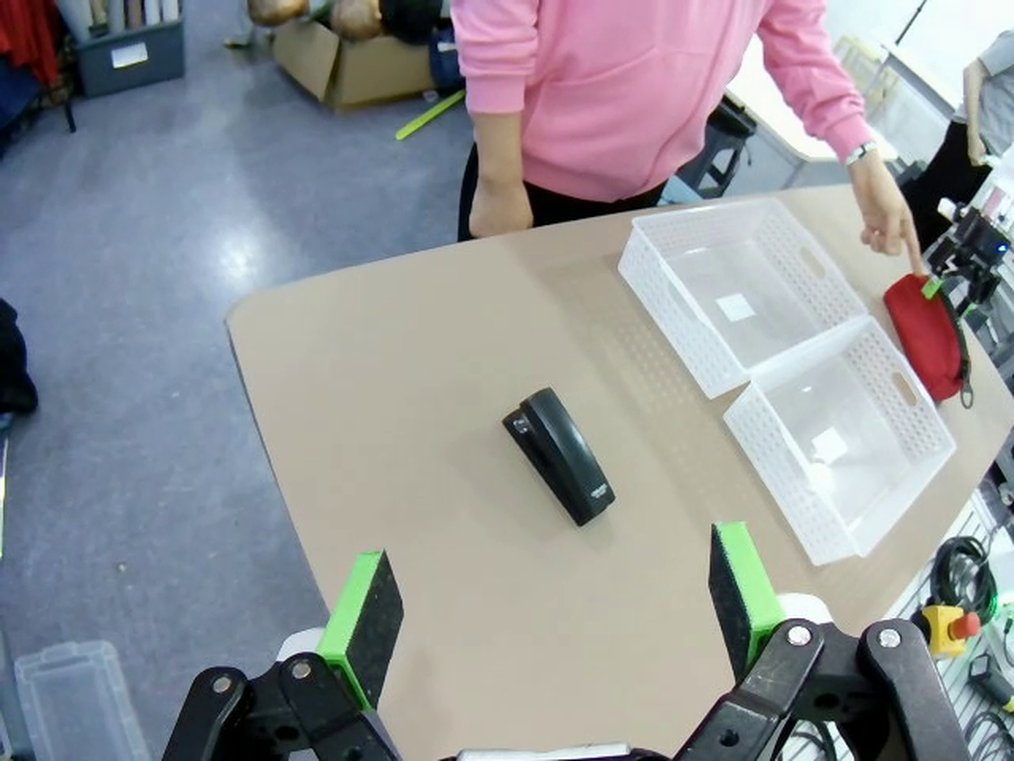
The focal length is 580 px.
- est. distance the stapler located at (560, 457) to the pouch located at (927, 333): 68 cm.
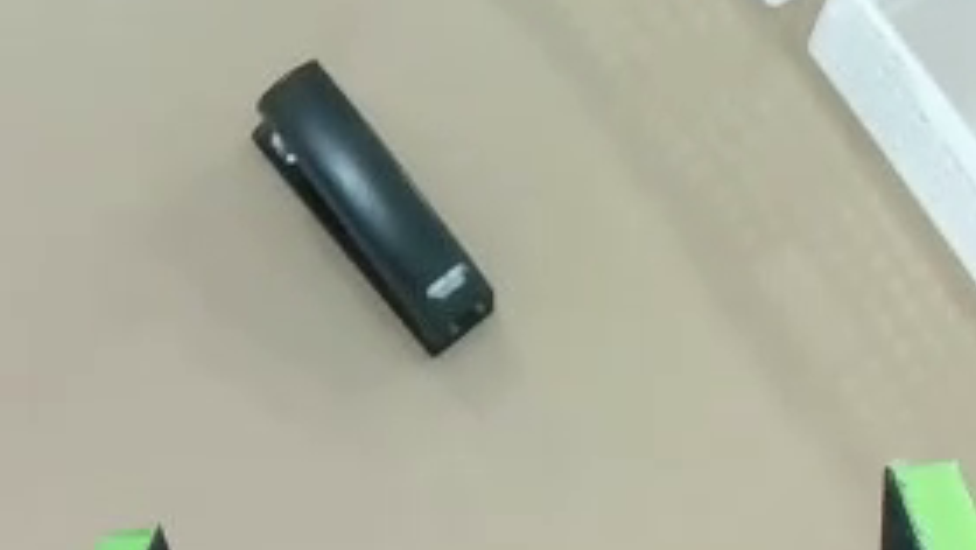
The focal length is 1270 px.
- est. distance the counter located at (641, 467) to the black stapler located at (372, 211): 14 cm.
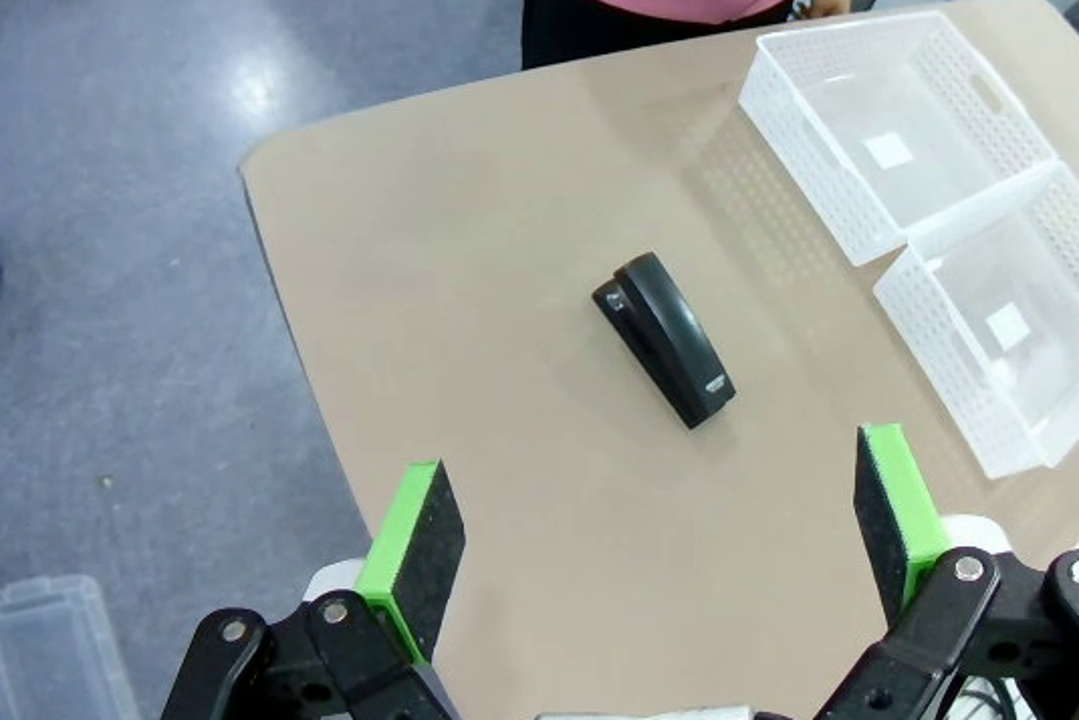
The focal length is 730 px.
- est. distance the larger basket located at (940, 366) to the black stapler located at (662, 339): 25 cm.
